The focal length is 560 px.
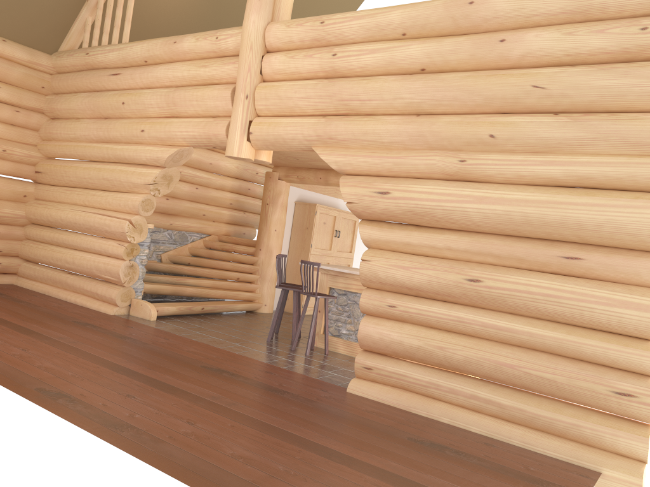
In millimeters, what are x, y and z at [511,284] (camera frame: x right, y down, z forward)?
(1803, 395, 5429)

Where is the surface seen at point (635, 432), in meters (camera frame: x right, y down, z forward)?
(2.65, 1.61, 4.79)

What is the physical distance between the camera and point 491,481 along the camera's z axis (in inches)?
168

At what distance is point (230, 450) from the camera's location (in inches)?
163

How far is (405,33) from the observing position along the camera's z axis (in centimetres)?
648

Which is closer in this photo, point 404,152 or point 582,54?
point 582,54

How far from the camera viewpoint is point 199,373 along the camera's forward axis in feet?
20.2

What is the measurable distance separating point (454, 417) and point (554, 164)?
2652 millimetres

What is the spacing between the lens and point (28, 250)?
10.5 meters

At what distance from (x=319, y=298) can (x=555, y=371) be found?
3.67 metres

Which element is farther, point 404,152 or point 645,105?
point 404,152

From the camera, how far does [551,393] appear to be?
5201 millimetres

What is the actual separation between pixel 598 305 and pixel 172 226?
8330 mm

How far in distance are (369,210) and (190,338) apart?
3363mm

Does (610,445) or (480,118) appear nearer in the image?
(610,445)

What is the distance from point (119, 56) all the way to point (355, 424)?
7460 millimetres

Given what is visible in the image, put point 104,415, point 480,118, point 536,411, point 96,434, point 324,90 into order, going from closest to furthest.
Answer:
1. point 96,434
2. point 104,415
3. point 536,411
4. point 480,118
5. point 324,90

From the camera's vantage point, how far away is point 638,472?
4.69m

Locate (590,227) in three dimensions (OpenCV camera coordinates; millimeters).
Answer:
(2395, -140, 5075)

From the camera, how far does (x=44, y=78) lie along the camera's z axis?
10541 mm

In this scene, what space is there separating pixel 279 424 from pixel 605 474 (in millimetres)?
2816

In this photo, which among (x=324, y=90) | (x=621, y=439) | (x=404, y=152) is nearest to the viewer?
(x=621, y=439)

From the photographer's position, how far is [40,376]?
5268 mm
